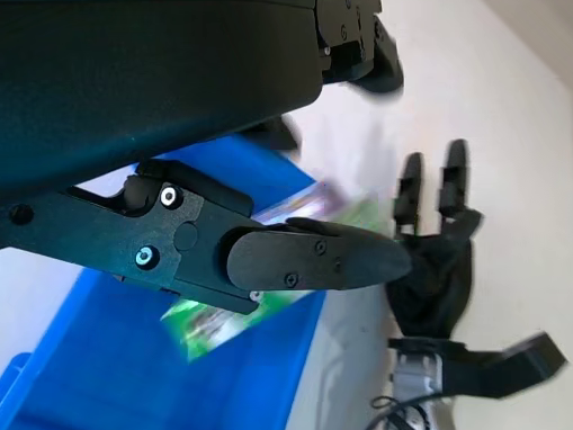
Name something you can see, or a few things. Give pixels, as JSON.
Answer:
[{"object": "carton", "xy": [266, 311]}]

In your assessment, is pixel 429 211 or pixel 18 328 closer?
pixel 18 328

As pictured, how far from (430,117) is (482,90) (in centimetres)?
12.1

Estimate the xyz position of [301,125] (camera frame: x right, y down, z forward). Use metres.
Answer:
(0.014, -0.088, 0.432)

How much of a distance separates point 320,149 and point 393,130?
0.353 ft

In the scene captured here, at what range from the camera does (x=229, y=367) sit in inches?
13.41

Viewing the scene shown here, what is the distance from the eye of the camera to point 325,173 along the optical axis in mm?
441

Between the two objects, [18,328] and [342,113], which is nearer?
[18,328]

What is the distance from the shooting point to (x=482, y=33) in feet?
1.996

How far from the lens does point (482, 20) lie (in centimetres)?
61.1

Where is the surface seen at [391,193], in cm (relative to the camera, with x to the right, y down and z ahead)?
(11.5, -2.4, 48.4)

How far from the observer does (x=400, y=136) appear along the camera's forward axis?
0.501 metres

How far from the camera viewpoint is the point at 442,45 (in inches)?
21.99

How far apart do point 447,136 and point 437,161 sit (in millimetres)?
40

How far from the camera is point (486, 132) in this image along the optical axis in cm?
58.9

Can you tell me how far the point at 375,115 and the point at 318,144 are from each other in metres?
0.089

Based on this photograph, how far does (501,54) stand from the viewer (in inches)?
24.67
